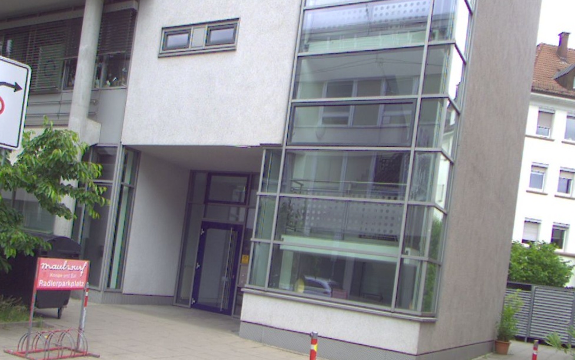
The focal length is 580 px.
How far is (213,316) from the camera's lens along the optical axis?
13909 mm

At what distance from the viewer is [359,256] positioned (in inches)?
420

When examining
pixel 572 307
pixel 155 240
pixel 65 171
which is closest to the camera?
pixel 65 171

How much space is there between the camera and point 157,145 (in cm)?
1286

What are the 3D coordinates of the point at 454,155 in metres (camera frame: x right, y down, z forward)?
(2.92, -0.39, 10.75)

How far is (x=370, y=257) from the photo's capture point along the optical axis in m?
10.6

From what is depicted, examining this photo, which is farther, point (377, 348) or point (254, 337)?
point (254, 337)

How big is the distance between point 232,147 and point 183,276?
4.90 metres

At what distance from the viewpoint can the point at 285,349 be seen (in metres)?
10.5

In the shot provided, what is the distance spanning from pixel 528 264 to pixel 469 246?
59.3ft

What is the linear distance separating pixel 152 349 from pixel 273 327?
2.80 meters

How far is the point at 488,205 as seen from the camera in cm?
1384

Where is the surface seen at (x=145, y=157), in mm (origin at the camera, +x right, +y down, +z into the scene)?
(-3452, -525, 14046)

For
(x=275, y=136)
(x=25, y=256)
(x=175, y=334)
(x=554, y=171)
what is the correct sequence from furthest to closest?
(x=554, y=171)
(x=275, y=136)
(x=175, y=334)
(x=25, y=256)

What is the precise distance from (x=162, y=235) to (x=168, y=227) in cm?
29

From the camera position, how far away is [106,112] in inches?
541

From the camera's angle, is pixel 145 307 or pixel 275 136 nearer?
pixel 275 136

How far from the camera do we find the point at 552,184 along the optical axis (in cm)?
3560

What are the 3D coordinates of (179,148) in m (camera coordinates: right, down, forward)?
(-2.41, -0.67, 12.83)

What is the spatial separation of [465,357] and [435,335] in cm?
310

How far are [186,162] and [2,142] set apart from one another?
22.2 ft

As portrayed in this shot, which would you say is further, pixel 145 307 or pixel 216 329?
pixel 145 307

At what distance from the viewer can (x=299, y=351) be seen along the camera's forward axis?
1036 cm
